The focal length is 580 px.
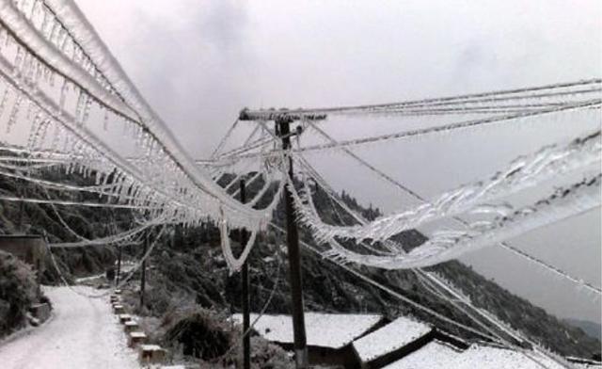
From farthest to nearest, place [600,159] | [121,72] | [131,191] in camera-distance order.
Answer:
[131,191], [121,72], [600,159]

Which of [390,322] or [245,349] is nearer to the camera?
[245,349]

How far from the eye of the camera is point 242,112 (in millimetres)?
9789

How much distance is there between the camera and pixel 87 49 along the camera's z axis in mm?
1919

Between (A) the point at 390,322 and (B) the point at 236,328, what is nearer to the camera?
(B) the point at 236,328

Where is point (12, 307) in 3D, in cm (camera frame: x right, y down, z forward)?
(-854, 364, 1705)

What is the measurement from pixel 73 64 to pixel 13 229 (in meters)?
41.0

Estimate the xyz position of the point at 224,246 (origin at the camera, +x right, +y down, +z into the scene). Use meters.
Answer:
(-0.88, 0.71, 6.62)

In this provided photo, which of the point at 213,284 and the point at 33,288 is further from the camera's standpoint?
the point at 213,284

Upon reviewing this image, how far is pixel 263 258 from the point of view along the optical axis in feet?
218

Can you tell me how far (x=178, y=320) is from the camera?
16797 mm

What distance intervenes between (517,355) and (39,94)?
2139 cm

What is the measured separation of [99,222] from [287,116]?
51.3 meters

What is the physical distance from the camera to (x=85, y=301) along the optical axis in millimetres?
25844

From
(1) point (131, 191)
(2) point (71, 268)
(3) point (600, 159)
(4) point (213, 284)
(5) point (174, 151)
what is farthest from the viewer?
(4) point (213, 284)

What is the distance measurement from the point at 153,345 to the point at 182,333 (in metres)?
3.94

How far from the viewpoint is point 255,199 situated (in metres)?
7.07

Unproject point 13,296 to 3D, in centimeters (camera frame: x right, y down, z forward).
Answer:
(-868, 340, 1739)

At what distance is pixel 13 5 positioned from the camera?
154cm

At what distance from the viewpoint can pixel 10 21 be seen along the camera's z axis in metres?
1.57

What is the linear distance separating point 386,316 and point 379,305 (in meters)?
36.6

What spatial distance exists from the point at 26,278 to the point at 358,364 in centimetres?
1734

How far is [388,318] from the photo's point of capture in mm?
35344
